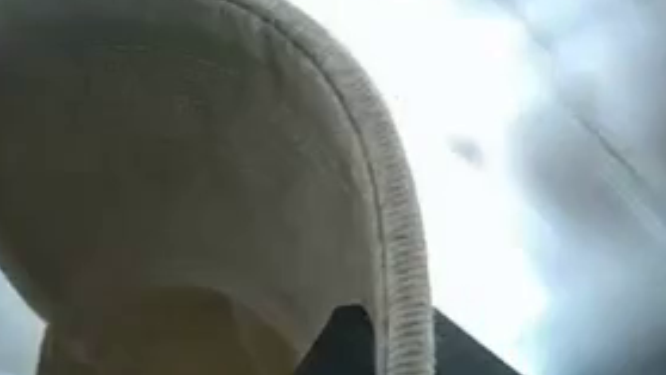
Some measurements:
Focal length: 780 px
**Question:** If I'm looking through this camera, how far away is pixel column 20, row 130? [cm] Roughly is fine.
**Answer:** 16

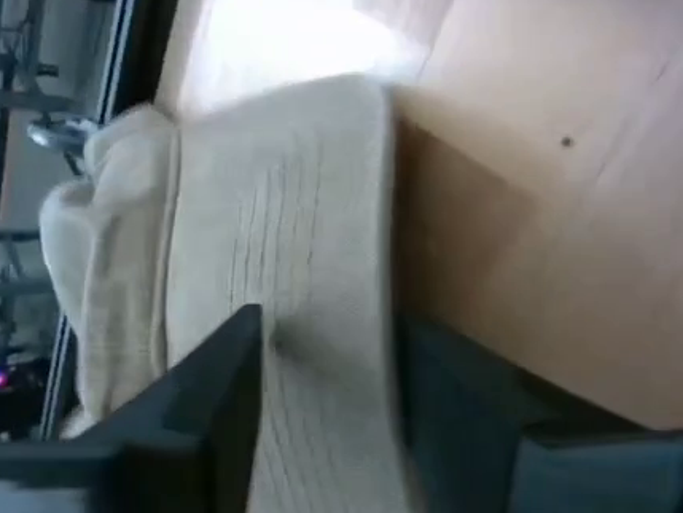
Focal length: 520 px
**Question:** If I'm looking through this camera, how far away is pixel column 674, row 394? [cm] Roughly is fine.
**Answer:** 10

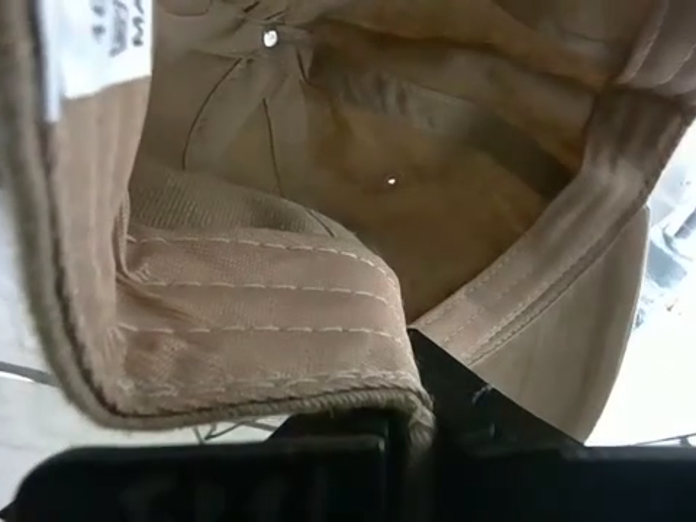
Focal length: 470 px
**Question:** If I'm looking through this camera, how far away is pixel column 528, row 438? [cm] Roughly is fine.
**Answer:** 6

